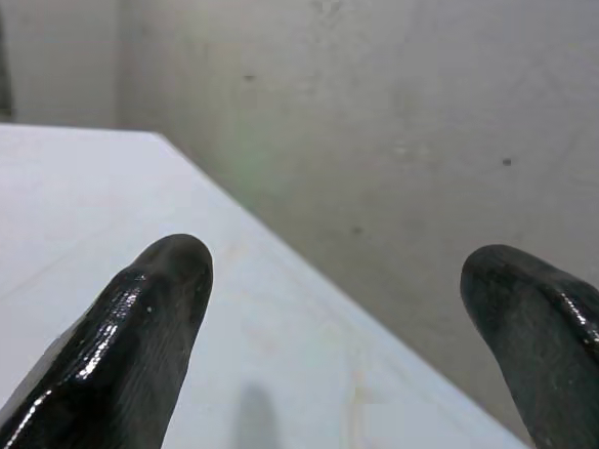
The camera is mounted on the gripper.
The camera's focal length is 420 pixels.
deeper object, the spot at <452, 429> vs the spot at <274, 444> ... The spot at <452, 429>.
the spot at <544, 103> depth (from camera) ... 414 millimetres.
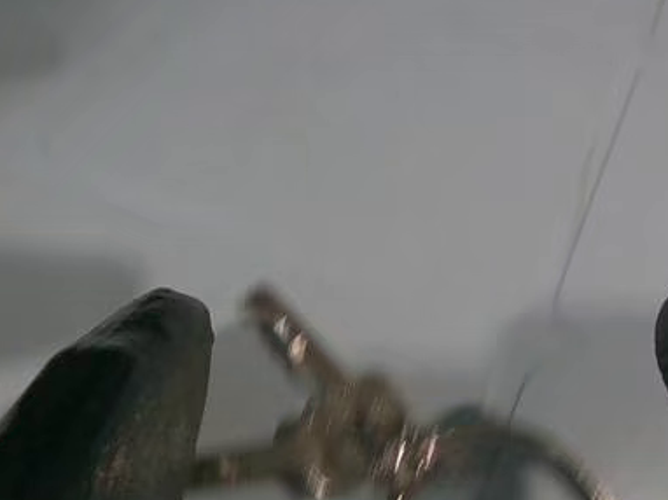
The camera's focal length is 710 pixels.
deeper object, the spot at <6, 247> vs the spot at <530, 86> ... The spot at <530, 86>.
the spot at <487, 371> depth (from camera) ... 123 millimetres.
